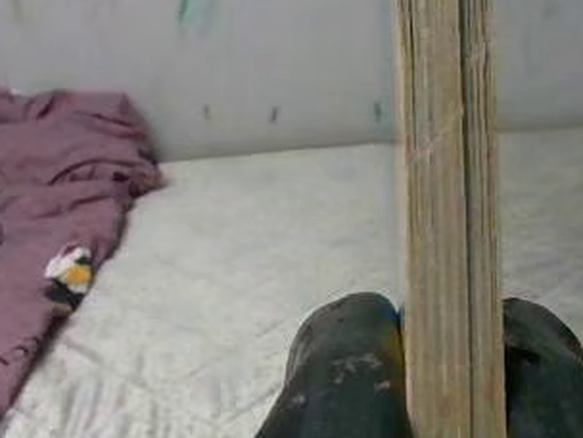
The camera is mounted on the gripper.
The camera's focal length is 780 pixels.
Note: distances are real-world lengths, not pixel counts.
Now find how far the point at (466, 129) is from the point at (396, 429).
2.8 cm
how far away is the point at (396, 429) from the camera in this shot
6.3 cm
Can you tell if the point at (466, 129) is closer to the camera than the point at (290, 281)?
Yep
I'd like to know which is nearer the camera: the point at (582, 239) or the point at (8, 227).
The point at (582, 239)
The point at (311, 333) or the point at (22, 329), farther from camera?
The point at (22, 329)
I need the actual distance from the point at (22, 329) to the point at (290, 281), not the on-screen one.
29.6 cm
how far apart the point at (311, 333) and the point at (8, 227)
107.7 cm
